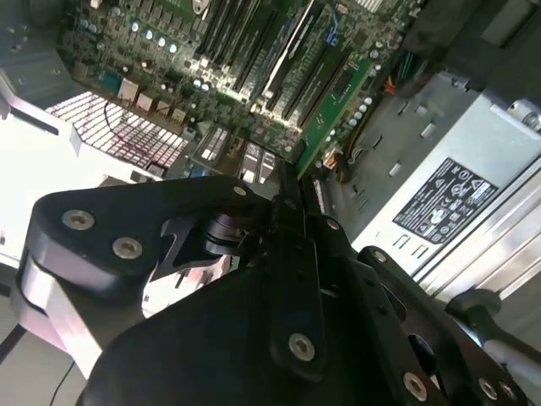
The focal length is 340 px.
camera-to-point (448, 320) distance (inches) = 3.9
camera-to-point (261, 167) distance (inches) = 13.9
camera-to-point (35, 24) distance (inches) = 11.7
camera-to-point (39, 84) distance (inches) = 10.9
camera-to-point (368, 46) distance (inches) = 13.2
camera-to-point (273, 377) distance (inches) = 2.5
distance from camera to point (144, 223) (inches) = 3.3
